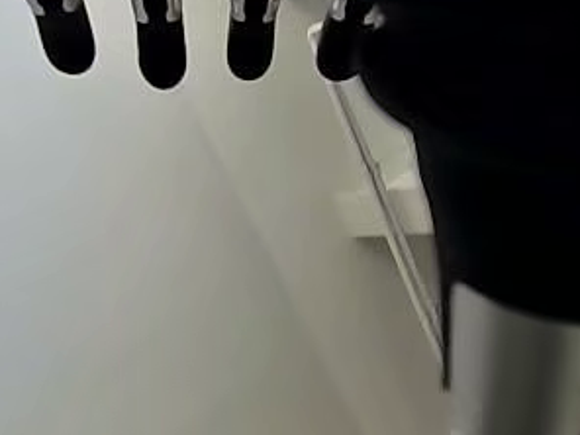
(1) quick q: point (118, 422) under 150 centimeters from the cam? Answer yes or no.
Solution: yes
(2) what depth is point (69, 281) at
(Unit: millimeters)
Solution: 1045 millimeters
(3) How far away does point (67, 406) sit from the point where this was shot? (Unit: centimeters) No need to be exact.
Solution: 104 centimeters
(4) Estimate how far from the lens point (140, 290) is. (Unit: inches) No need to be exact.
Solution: 44 inches
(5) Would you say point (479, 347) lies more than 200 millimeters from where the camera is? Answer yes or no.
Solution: no
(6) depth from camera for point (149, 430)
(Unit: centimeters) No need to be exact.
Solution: 112 centimeters
